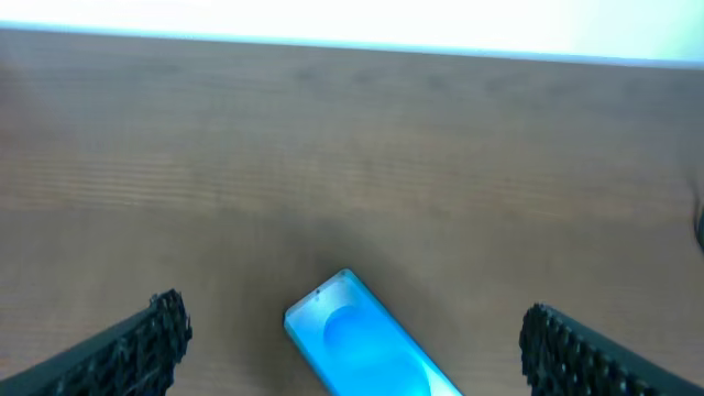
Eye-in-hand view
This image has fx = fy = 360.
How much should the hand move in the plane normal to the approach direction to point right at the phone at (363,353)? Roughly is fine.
Right 1cm; down 16cm.

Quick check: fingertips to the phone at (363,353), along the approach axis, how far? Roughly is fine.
13cm.

